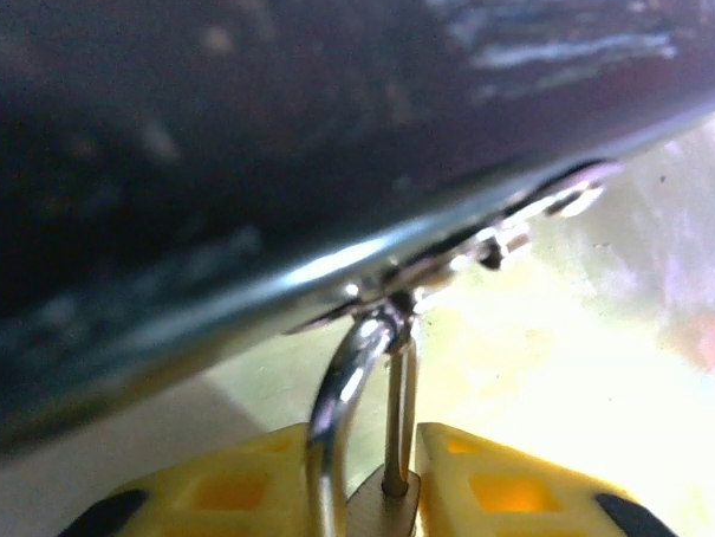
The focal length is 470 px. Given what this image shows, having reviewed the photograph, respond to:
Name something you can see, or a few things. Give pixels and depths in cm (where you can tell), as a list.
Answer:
- tin box (220,166)
- padlock (383,518): 8.3 cm
- hasp (391,298)
- silver shackle (336,390)

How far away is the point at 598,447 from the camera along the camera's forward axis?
0.138m

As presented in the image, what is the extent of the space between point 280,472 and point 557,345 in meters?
0.104

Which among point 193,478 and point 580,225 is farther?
point 580,225

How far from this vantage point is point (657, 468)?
0.147 meters

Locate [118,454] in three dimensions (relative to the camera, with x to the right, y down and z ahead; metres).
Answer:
(-0.044, 0.034, 0.084)

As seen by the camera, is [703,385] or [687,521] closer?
[687,521]

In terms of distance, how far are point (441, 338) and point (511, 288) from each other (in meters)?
0.032

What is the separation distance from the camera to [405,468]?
0.284 feet

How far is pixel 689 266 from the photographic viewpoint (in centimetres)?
19.2

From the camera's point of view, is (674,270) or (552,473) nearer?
(552,473)

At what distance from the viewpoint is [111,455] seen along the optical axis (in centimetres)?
8.3

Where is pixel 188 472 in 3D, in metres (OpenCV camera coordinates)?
(-0.025, 0.030, 0.069)

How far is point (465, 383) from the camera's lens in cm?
12.3

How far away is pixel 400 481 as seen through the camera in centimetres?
8.5

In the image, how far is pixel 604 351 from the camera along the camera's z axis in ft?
0.498

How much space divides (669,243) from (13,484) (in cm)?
22.3
